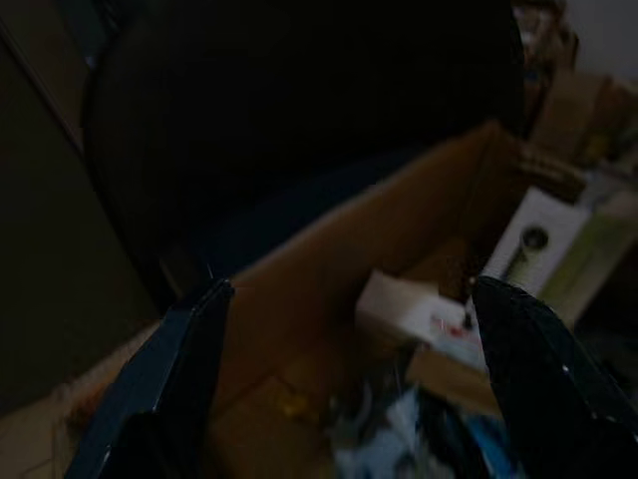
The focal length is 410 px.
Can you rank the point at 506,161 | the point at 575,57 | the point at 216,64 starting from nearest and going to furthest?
the point at 216,64 < the point at 506,161 < the point at 575,57

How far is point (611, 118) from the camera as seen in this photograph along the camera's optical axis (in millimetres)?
918

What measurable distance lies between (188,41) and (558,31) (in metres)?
1.02

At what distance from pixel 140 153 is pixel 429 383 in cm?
30.2

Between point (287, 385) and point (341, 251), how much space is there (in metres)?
0.16

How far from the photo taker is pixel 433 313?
0.39m

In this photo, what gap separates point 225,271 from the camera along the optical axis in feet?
1.09

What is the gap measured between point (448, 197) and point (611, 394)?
39.4cm

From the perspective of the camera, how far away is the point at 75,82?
0.46m

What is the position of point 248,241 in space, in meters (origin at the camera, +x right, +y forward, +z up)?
(-0.063, 0.346, -0.002)

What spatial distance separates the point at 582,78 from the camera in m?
0.89

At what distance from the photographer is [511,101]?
0.41 metres

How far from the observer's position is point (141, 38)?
28.9cm

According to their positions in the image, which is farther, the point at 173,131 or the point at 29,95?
the point at 29,95

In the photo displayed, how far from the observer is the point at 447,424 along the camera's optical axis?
340mm

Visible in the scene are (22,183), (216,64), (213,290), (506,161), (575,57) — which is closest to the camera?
(213,290)

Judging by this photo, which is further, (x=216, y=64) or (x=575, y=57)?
(x=575, y=57)

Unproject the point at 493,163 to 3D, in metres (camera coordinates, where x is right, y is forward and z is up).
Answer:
(0.177, 0.423, 0.079)

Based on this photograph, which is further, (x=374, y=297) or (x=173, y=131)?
(x=374, y=297)

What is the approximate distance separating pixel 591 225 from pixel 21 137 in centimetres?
59.9

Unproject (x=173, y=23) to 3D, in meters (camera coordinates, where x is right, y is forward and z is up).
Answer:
(-0.108, 0.292, 0.156)

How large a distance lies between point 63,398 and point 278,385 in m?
0.21

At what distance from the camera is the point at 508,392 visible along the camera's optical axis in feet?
0.30
